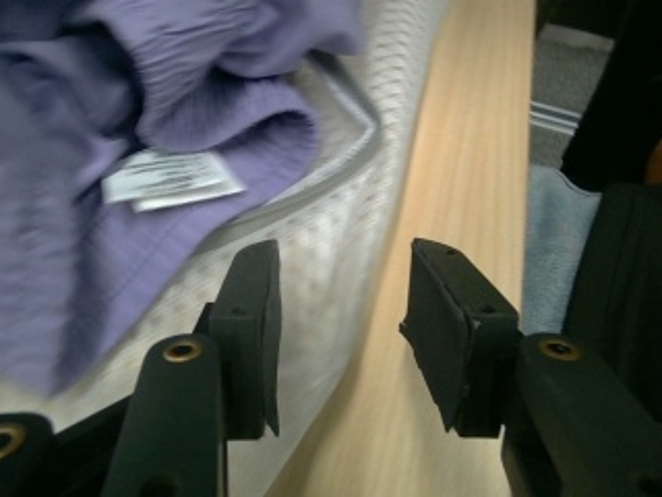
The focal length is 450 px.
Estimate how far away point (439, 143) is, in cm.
16.6
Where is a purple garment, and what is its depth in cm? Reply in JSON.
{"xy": [19, 226], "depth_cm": 11.5}
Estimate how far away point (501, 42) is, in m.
0.196
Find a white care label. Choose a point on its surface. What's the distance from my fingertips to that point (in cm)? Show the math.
Where the fingertips would meet: at (340, 278), depth ~ 11.4 cm
White care label: at (170, 179), depth ~ 12.1 cm
Ahead = object depth - fingertip depth = 12.1 - 11.4 = 0.7 cm
Right of the fingertips ~ -4.5 cm
Down from the fingertips ~ -2.6 cm
Distance = sqrt(ahead**2 + right**2 + down**2) = sqrt(0.7**2 + (-4.5)**2 + (-2.6)**2) = 5.2 cm
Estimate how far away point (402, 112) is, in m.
0.165
